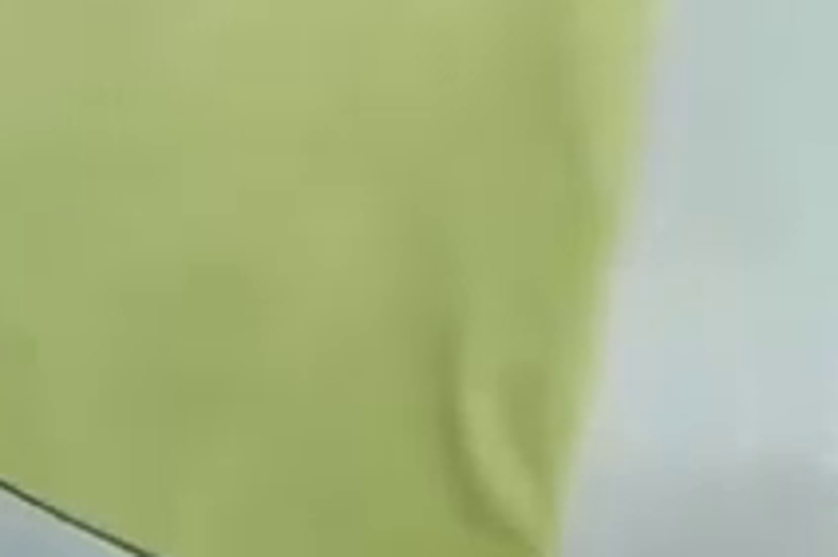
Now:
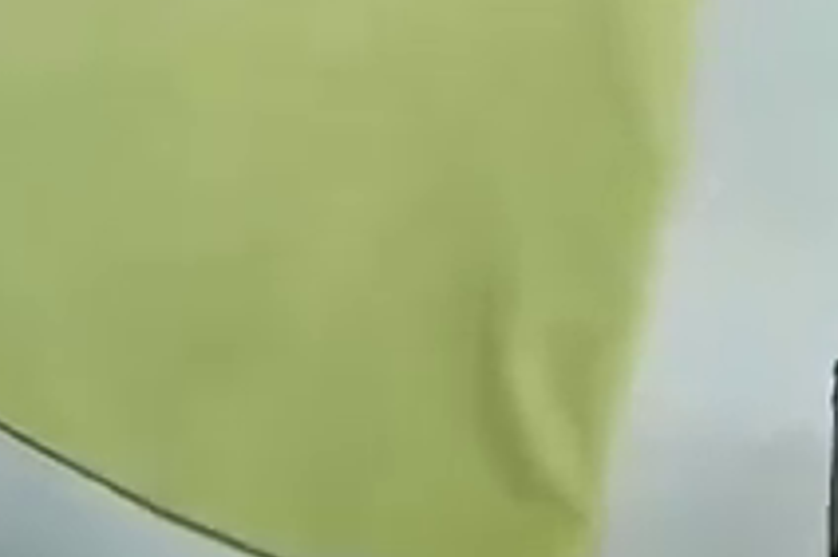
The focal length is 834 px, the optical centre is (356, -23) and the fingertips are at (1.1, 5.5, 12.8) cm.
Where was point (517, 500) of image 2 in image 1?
[475, 535]
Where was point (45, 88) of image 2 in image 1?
[31, 164]
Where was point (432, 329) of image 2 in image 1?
[391, 377]
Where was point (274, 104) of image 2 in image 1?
[243, 171]
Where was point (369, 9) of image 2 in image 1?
[330, 77]
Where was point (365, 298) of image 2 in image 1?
[328, 349]
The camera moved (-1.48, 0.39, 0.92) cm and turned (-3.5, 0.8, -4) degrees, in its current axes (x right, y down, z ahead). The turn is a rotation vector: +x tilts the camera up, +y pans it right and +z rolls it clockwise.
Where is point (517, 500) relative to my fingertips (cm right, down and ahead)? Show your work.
Match in image 1: (475, 535)
Lens distortion: too large to triangulate
Estimated depth ≈ 12.1 cm
Right of the camera ≈ 2.8 cm
Down from the camera ≈ 9.0 cm
From the fingertips = (right, down, depth) − fingertips = (2.8, 9.0, 12.1) − (1.1, 5.5, 12.8) = (1.7, 3.5, -0.7) cm
Between the fingers? no
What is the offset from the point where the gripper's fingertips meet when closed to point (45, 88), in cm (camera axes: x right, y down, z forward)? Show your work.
Match in image 1: (31, 164)
Lens distortion: too large to triangulate
Estimated depth ≈ 20.7 cm
Right of the camera ≈ -8.2 cm
Down from the camera ≈ 2.9 cm
From the fingertips = (right, down, depth) − fingertips = (-8.2, 2.9, 20.7) − (1.1, 5.5, 12.8) = (-9.3, -2.6, 7.9) cm
Between the fingers? no
